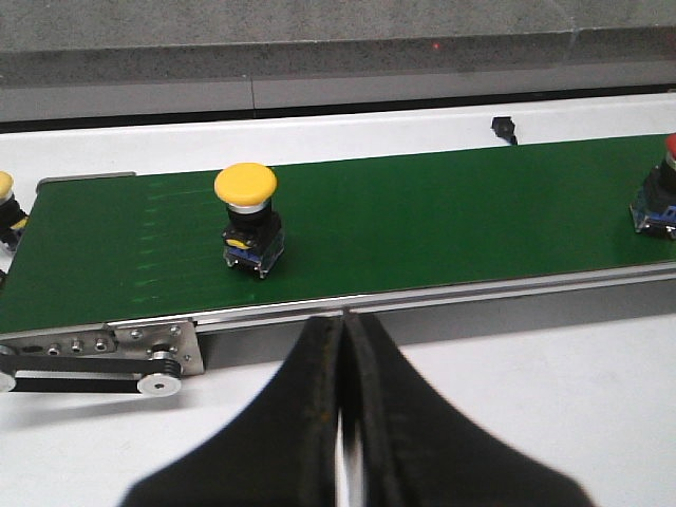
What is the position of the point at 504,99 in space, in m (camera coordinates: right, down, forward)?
(0.209, -0.165, 0.659)

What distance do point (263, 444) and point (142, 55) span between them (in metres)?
0.56

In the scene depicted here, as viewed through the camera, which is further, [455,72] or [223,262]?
[455,72]

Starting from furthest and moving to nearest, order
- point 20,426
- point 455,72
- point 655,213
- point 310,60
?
point 455,72 > point 310,60 > point 655,213 > point 20,426

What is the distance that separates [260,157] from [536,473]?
0.53 meters

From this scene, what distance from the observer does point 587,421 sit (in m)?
0.37

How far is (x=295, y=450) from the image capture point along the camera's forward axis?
65 millimetres

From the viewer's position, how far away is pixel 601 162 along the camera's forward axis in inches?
18.18

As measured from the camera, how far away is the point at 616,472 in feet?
1.12

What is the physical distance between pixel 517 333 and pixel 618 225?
11.4cm

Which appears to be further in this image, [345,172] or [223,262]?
[345,172]

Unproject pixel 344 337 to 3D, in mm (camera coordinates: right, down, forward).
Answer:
(1, 24, 114)

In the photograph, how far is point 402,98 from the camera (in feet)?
2.08

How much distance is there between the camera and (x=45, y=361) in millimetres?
321

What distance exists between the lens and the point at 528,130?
2.038 feet

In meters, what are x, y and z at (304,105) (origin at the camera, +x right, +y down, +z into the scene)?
(-0.041, -0.150, 0.623)

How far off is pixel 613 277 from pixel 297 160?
329 millimetres

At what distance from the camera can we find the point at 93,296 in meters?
0.35

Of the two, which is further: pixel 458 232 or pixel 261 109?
pixel 261 109

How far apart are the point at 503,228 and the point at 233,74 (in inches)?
13.59

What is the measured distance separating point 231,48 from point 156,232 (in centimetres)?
25.3

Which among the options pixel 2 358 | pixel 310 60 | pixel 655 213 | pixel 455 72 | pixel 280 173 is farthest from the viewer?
pixel 455 72

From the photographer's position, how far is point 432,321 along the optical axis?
0.42 meters
